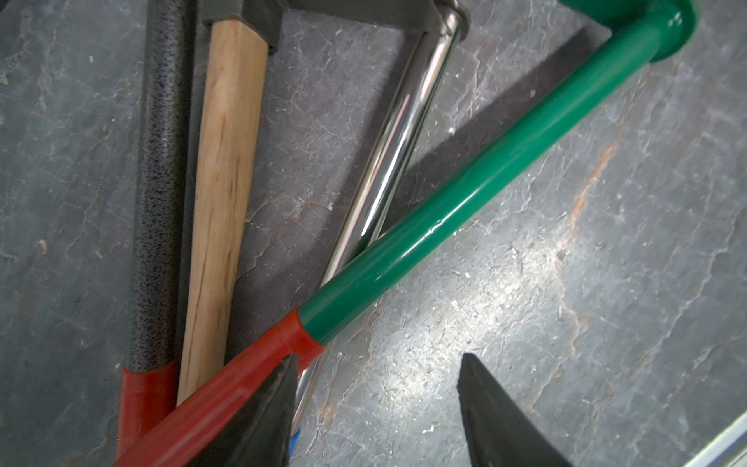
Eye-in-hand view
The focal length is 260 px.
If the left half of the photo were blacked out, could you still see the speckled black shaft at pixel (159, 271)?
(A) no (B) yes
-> A
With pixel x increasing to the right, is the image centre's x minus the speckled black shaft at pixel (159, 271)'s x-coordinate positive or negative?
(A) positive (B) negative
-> A
